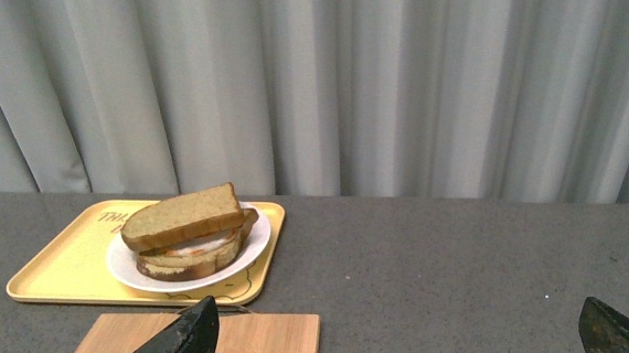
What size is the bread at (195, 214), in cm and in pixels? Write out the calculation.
Physical span ≈ 13.7 cm
Edge pixels: (121, 235), (238, 203)
Apparent span = √((238 - 121)² + (235 - 203)²) = 121 px
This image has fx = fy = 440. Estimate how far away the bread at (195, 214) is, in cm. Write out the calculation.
Depth = focal length × physical span / apparent span = 440 × 13.7 / 121 = 49.8 cm
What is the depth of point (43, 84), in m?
0.655
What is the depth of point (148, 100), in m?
0.662
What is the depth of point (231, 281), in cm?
54.1
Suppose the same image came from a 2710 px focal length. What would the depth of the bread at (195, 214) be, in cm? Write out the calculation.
Depth = focal length × physical span / apparent span = 2710 × 13.7 / 121 = 306.8 cm
